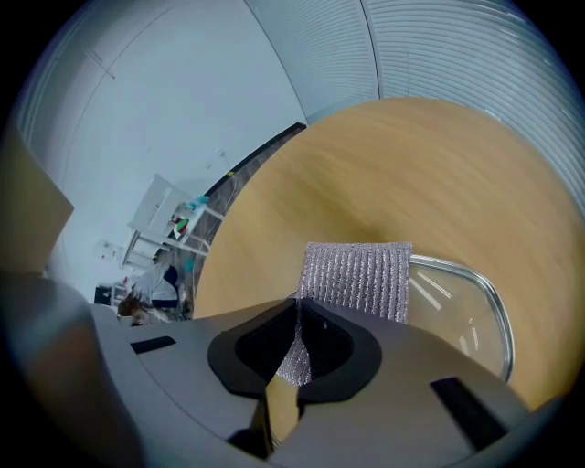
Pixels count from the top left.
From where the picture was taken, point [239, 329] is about 6.1 cm away.
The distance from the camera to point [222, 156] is 154.3 cm.
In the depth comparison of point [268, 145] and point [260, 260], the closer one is point [260, 260].
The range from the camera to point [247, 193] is 25.2 cm.
